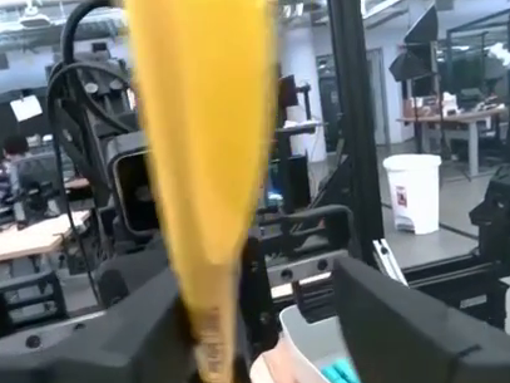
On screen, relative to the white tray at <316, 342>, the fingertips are higher.
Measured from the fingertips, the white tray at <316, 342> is 0.442 metres away.
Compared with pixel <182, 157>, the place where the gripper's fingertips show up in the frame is lower.
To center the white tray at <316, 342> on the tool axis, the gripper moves 0.096 metres to the right and 0.280 metres down.
